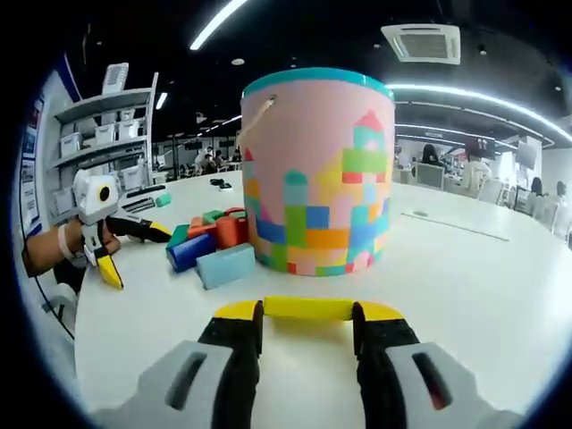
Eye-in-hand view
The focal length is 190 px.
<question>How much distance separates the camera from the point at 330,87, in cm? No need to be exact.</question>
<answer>13 cm.</answer>
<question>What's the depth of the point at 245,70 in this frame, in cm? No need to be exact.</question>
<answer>262 cm.</answer>
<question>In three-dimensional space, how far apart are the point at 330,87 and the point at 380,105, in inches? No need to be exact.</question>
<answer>2 in.</answer>
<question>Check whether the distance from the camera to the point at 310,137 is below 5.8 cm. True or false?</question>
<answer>False.</answer>
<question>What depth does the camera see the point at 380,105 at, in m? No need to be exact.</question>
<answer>0.14 m.</answer>
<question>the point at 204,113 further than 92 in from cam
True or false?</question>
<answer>True.</answer>
